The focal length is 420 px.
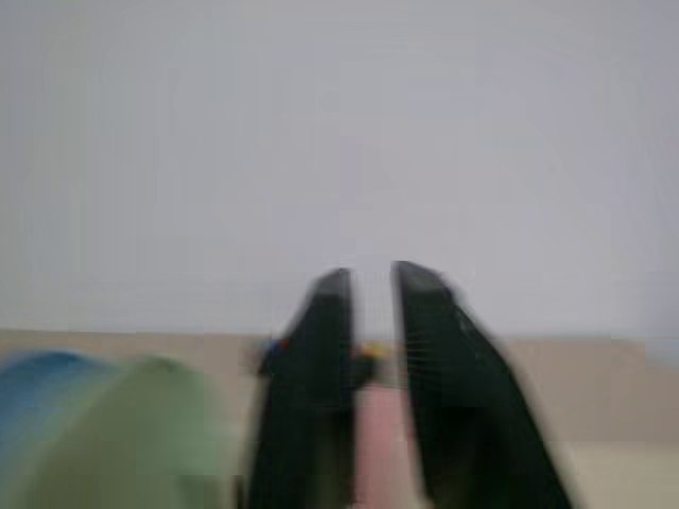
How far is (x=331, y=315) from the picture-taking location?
0.073 m
